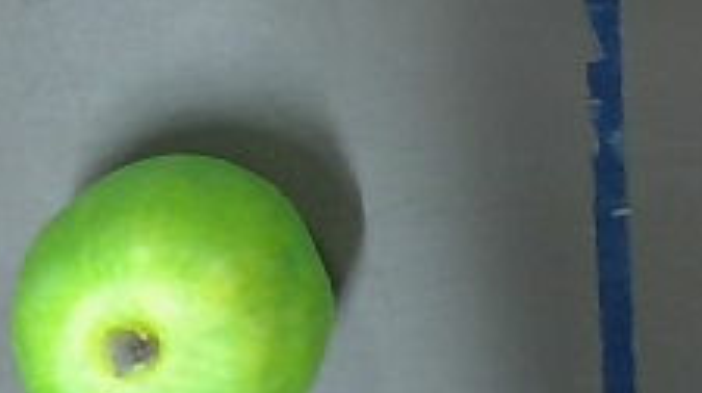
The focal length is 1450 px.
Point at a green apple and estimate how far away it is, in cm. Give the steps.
Location: (173, 325)
Edge pixels: (18, 373), (317, 254)
Size in pixels = √((317 − 18)² + (373 − 254)²) = 322 px
Actual size ≈ 7.9 cm
Depth = focal length × actual size / size in pixels = 1450 × 7.9 / 322 = 35.6 cm
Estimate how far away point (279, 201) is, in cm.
38.8
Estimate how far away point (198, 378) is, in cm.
35.5
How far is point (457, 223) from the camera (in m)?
0.42
